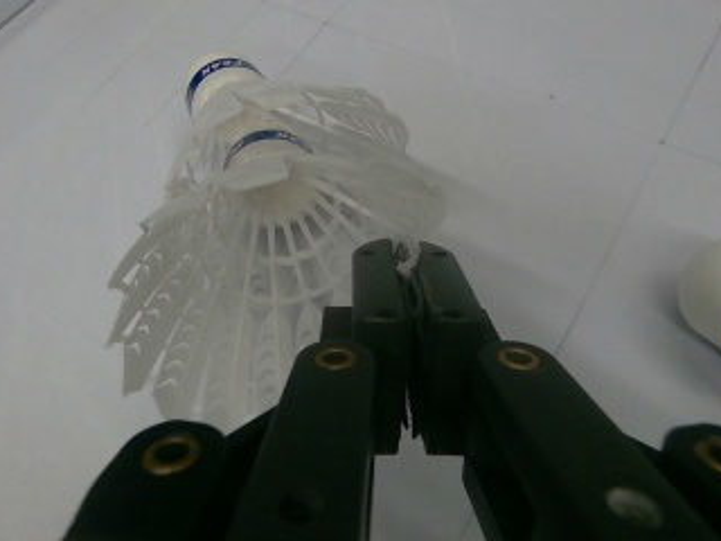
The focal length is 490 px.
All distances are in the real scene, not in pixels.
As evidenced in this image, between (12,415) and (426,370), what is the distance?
4.71 inches

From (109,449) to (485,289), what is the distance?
0.106 meters

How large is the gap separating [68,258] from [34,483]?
6.5cm

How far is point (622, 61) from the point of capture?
0.157 metres

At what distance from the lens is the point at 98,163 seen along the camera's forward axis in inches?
6.56

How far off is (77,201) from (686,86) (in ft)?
0.645

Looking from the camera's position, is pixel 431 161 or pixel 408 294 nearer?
pixel 408 294

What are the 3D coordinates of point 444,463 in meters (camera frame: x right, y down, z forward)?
(0.020, 0.045, 0.113)

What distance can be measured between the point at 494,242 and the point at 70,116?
0.157 metres

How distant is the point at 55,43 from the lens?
0.647 feet

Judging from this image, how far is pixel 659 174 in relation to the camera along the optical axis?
0.452ft

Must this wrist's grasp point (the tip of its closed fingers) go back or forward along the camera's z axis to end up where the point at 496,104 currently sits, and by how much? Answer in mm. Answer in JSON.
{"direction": "forward", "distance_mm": 43}

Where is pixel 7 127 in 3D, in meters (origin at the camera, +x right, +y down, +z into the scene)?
(-0.130, -0.053, 0.180)

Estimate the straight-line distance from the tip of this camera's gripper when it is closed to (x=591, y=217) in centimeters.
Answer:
6.3

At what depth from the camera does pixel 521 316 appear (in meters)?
0.125

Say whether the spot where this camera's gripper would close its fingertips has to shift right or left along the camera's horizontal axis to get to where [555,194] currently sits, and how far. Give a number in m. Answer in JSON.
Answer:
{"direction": "right", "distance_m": 0.047}

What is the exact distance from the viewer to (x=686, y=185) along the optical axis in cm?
13.5

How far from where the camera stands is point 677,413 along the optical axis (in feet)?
0.365

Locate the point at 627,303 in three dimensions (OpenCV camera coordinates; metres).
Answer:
(0.068, 0.008, 0.124)

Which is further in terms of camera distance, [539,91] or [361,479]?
[539,91]

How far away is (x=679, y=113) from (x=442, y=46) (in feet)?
0.254

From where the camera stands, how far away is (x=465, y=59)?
0.542 ft

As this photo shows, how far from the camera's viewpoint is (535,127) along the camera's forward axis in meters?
0.150

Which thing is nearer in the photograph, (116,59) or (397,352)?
(397,352)

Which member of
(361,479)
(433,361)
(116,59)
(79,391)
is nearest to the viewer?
(361,479)

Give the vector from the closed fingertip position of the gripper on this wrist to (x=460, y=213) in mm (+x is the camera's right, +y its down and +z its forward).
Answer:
(20, -23, 28)

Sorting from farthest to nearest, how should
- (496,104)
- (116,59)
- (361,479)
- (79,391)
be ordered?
1. (116,59)
2. (496,104)
3. (79,391)
4. (361,479)
